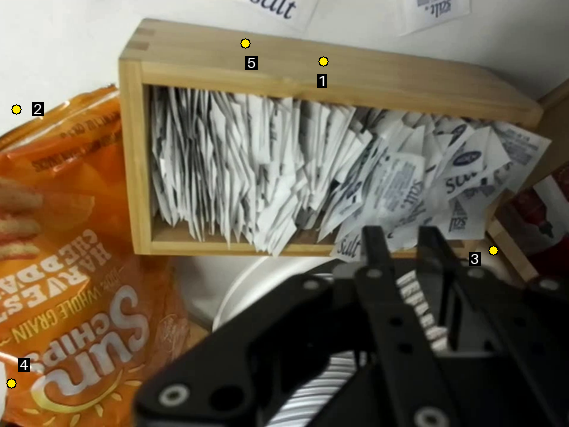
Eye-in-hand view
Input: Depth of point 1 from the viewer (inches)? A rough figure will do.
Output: 7
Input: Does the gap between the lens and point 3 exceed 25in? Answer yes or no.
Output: No.
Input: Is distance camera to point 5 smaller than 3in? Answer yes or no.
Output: No.
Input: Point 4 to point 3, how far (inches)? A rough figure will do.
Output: 10
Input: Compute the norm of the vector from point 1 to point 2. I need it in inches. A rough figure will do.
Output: 6
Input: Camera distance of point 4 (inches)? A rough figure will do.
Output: 8
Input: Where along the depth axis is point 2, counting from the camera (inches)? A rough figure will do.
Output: 9
